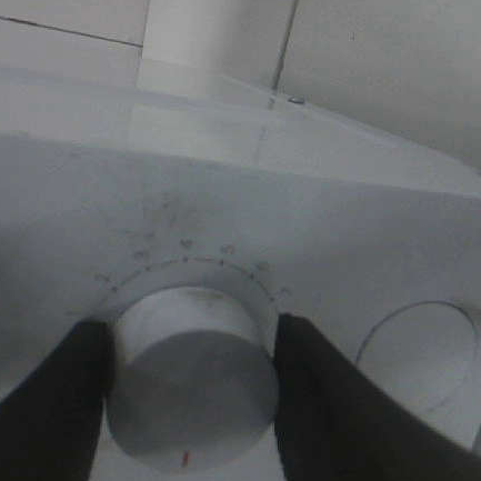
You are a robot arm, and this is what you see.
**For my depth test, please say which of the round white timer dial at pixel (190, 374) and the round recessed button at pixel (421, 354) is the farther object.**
round recessed button

